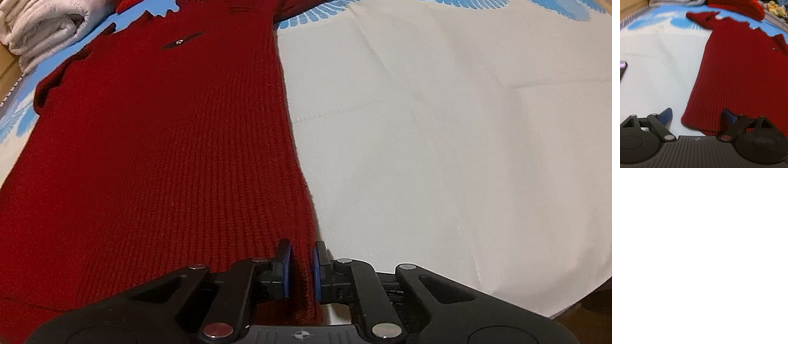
Find the depth of pixel (646, 17). No need to be exact. Use a full sentence.
Answer: In camera coordinates, pixel (646, 17) has a depth of 47 cm.
What's the distance to pixel (691, 22) from the camera position? No need to be exact. Use a full sentence.
Answer: From where the picture was taken, pixel (691, 22) is about 42 cm away.
How much further away from here is pixel (718, 12) than pixel (755, 59)? No need to be exact. Use a full sentence.
Answer: The extra depth of pixel (718, 12) over pixel (755, 59) is 29 cm.
Find the real distance, not the image one, between pixel (710, 70) and pixel (755, 59). No need to be exact. Use a full sentence.
Answer: Pixel (755, 59) lies at a distance from pixel (710, 70) of about 17 cm.
depth of pixel (710, 70)
No need to be exact. Use a full sentence.
Answer: By my estimate, pixel (710, 70) is 22 cm from the camera.
